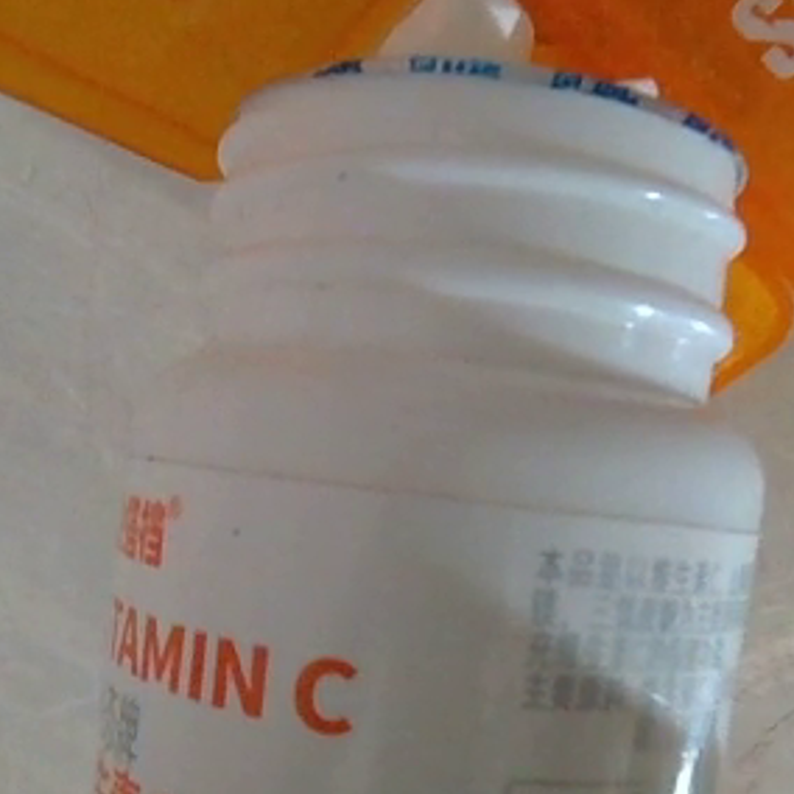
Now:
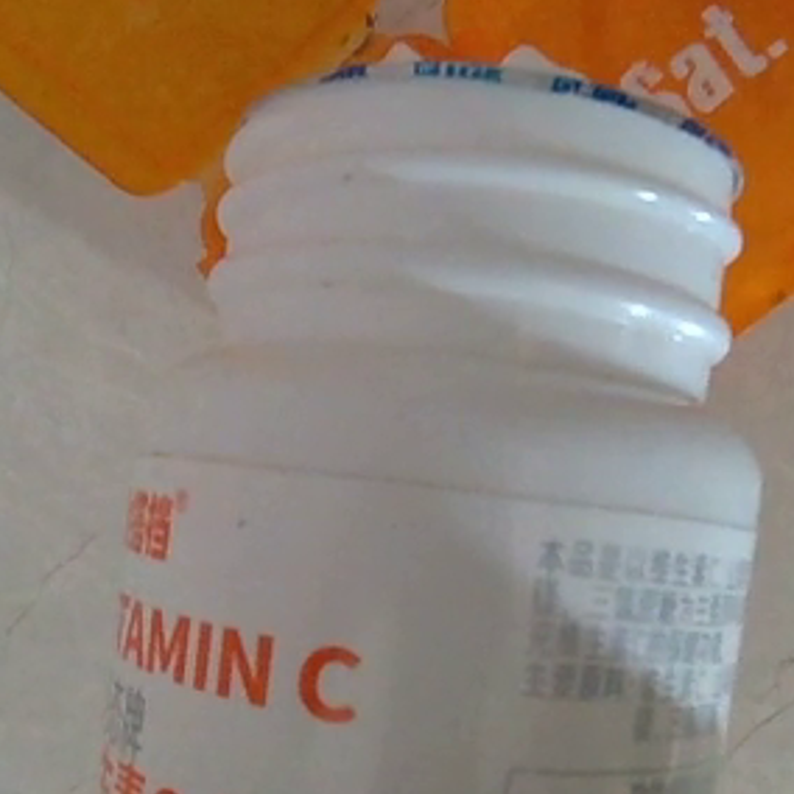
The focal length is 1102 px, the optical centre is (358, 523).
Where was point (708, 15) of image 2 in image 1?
out of view
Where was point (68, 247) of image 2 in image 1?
[147, 204]
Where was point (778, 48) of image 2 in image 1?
out of view
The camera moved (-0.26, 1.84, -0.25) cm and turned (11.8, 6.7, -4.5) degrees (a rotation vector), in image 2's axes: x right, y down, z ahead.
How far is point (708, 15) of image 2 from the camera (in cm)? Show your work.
Same point in image 1: out of view, so can't triangulate
Depth: about 8.7 cm
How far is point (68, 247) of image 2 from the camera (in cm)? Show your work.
Same point in image 1: (147, 204)
Lens distortion: small
Corrected for the turn = (147, 204) rotated by (-11.8, -6.7, 4.5) degrees = (37, 414)
Shift in y = 414 - 247 = 167 px
Pixels from centre = 414 - 523 = -109 px
Depth = (focal length * move down - pixels from centre * move ahead) / shift = (1102 * 1.84 - (-109) * (-0.25)) / 167 = (2027.68 - 27.25) / 167 = 2000.43 / 167 = 12.0 cm
